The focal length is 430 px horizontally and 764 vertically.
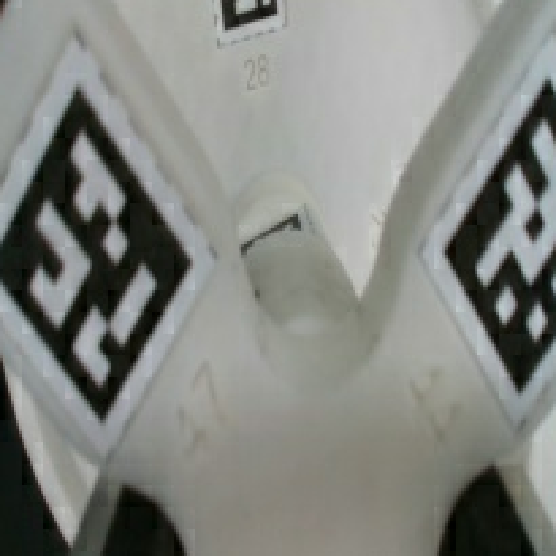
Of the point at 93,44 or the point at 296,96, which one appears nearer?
the point at 93,44

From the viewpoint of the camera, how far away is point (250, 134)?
0.148 m

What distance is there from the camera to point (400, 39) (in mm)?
164

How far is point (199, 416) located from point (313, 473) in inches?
0.66

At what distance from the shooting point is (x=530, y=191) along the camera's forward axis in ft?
0.174

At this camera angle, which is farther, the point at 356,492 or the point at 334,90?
the point at 334,90

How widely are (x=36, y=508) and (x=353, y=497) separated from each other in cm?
17.5

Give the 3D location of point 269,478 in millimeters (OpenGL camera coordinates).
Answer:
(-1, -16, -61)

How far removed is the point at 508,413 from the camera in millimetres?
60

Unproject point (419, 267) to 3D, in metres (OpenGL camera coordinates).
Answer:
(0.018, 0.001, -0.055)

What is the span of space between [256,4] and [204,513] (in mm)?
115

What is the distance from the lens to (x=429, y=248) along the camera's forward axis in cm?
5.4

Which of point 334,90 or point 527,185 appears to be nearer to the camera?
point 527,185

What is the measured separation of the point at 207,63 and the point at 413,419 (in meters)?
0.104

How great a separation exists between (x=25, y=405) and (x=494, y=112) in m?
0.169

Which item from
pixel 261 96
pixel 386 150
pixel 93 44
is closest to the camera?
pixel 93 44

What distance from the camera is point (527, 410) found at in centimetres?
6.0

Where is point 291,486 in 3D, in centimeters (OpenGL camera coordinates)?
(0.2, -1.7, -6.2)

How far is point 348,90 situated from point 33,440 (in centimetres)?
14.1

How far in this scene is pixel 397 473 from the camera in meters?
0.062

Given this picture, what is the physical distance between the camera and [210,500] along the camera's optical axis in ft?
0.202

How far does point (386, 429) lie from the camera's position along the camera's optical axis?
61 mm

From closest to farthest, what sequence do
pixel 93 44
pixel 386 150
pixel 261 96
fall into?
pixel 93 44, pixel 261 96, pixel 386 150
